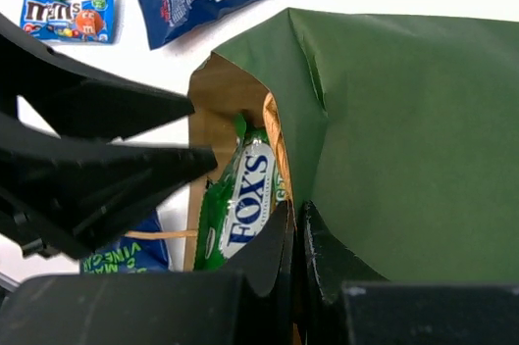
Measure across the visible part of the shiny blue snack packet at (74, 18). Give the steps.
True span ≈ 12.1 cm
Opposite edges: (21, 18), (113, 18)
Apparent span = 113 - 21 = 92 px
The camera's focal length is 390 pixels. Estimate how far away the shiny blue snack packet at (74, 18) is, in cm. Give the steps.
Distance from the camera = focal length × true span / apparent span = 390 × 12.1 / 92 = 51.3 cm
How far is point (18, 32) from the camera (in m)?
0.190
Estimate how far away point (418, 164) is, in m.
0.183
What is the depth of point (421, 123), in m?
0.188
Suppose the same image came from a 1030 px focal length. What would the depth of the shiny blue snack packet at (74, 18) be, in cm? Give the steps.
Distance from the camera = focal length × true span / apparent span = 1030 × 12.1 / 92 = 135.5 cm
